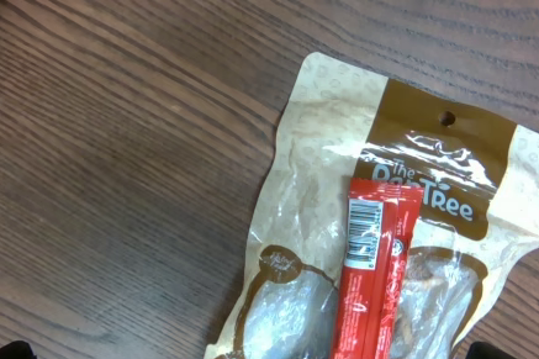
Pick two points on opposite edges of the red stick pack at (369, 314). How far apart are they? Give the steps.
Physical size ≈ 2.8 cm
Endpoints: (338, 311), (395, 318)
Size in the image = √((395 - 338)² + (318 - 311)²) = 57 px
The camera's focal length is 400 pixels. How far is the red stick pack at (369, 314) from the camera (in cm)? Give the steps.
Depth = focal length · physical size / size in the image = 400 · 2.8 / 57 = 19.6 cm
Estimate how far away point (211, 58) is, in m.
0.208
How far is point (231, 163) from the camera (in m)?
0.219
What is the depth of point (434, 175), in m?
0.195
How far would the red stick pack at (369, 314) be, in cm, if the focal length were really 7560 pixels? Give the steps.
Depth = focal length · physical size / size in the image = 7560 · 2.8 / 57 = 371.4 cm
